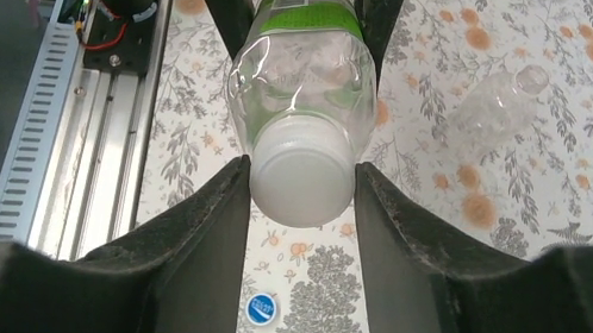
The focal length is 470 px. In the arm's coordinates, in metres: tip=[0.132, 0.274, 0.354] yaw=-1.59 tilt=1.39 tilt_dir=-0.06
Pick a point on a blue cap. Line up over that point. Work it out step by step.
Blue cap: at (262, 309)
Where the gripper would land: (301, 171)
Offset right in the picture ~ 0.035 m (measured parallel to the ground, though from here the point appears left of the landing spot)
Offset up in the picture ~ -0.002 m
Picture right, in the arm's axes = (cos(yaw), sin(yaw)) = (cos(-1.59), sin(-1.59)) = (-0.019, -1.000)
Picture up, in the arm's axes = (-sin(yaw), cos(yaw)) = (1.000, -0.019)
Move = offset right * picture right + offset up * picture up = 0.035 * (-0.019, -1.000) + (-0.002) * (1.000, -0.019) = (-0.003, -0.035) m
Goal = tip + move = (0.132, 0.274) + (-0.003, -0.035) = (0.129, 0.239) m
Length of the move = sqrt((-0.003)**2 + (-0.035)**2) = 0.035 m
Lined up to begin with (within 0.02 m)? 0.035 >= 0.02, so no
